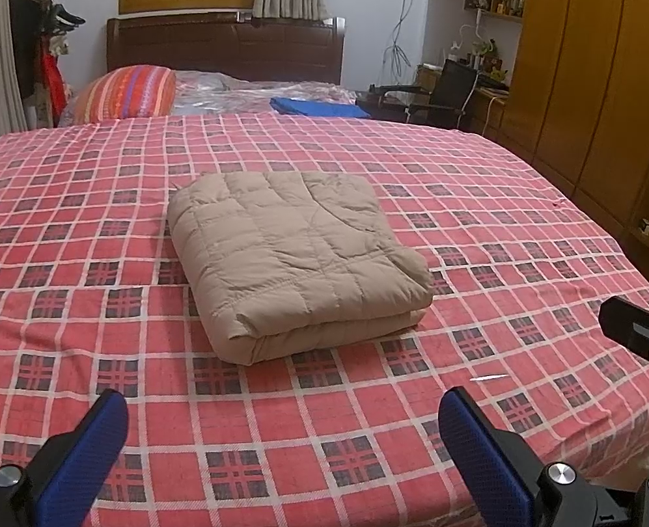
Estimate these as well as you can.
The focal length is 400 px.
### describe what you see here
a bedroom with a bed covered in a red and white checked sheet, and a beige quilted item folded up on top. a colorful striped pillow and a dark wooden headboard are at the back, with a chair and brown wooden cupboards off to the right. parts of a gripper show at the bottom and right edges.

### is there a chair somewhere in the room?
yes, near the back

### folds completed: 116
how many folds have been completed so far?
116 folds have been completed.

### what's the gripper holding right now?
it isn't holding anything.

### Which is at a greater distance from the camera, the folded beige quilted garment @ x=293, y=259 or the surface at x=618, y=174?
The surface at x=618, y=174

